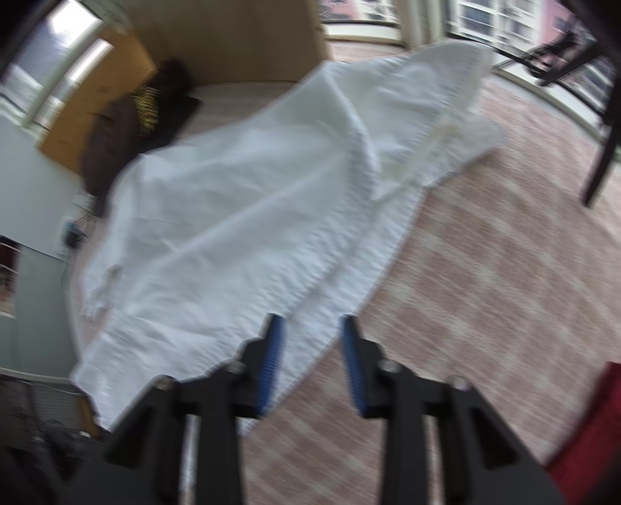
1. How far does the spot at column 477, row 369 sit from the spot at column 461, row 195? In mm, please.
About 116 mm, straight-line.
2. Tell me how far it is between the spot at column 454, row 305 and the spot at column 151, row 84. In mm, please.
Straight line: 590 mm.
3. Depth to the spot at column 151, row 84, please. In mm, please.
304 mm from the camera.
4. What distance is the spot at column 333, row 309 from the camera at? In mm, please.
144 mm, roughly.
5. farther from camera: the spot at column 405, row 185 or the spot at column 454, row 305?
The farther one is the spot at column 405, row 185.
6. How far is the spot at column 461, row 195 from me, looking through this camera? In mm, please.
Roughly 140 mm.
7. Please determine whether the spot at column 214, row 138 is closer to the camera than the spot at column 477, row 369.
no
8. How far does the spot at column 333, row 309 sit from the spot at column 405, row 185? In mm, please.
Straight line: 97 mm.
